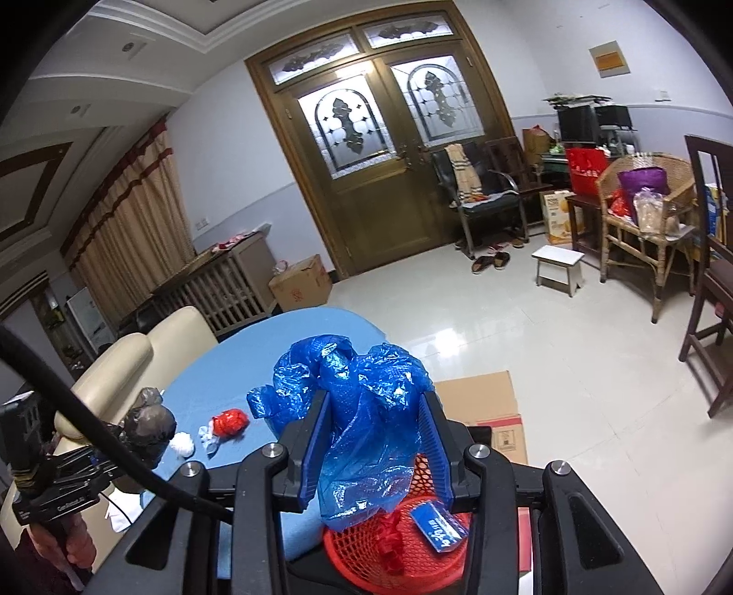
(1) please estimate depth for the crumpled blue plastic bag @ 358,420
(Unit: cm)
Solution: about 11.3 centimeters
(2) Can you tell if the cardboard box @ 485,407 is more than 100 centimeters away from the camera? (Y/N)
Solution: N
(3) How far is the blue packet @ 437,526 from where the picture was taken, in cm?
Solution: about 33.7 centimeters
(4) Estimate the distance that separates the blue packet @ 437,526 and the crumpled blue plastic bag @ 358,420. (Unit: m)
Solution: about 0.365 meters
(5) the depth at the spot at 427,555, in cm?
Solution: about 32.4 centimeters
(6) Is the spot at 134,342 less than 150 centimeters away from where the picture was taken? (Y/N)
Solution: Y
